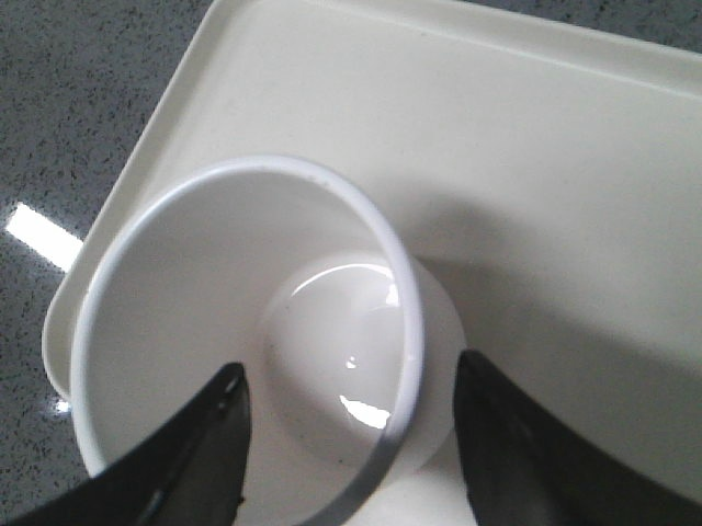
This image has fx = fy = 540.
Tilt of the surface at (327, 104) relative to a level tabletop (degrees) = 1 deg
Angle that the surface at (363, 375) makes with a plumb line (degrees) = 88 deg
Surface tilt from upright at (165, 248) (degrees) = 3 deg
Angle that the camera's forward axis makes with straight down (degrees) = 25 deg
